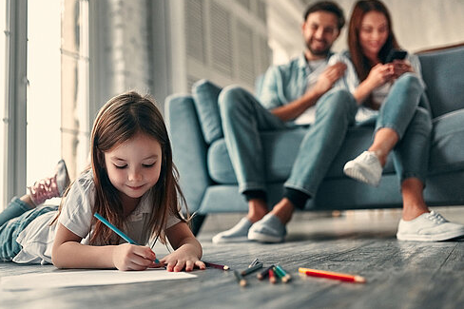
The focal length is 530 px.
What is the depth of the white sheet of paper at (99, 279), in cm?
96.3
